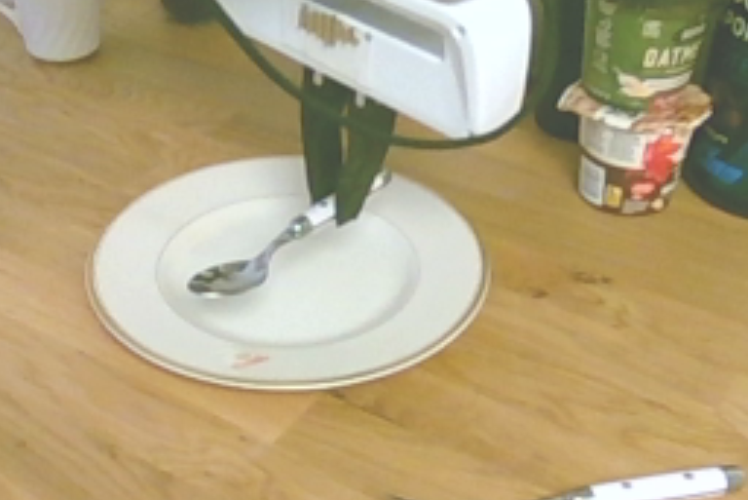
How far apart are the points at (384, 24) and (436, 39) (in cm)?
3.4
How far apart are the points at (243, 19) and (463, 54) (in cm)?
16.1
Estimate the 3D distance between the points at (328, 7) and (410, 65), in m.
0.059
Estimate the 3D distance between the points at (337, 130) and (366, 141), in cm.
2.7
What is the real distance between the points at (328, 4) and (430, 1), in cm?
7.9
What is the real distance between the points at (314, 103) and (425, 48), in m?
0.103
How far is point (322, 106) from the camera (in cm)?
66.0
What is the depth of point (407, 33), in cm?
58.5
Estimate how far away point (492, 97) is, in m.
0.572
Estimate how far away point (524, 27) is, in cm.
57.0
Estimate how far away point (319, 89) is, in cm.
65.5
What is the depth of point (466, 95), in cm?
56.9
